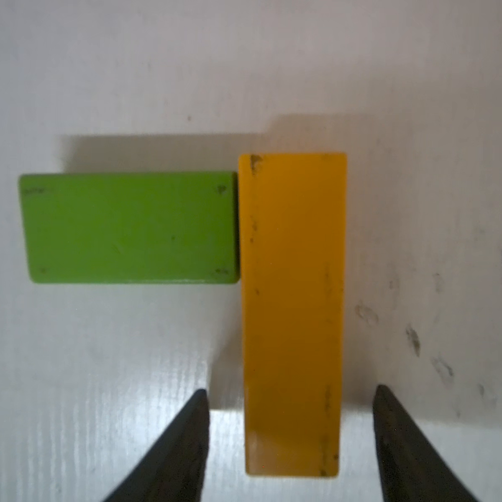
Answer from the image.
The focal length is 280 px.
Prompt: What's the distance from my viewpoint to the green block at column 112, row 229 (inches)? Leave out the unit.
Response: 2.9

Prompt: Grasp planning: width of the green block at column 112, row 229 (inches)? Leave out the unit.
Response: 1.1

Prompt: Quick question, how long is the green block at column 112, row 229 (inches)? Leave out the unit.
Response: 2.2

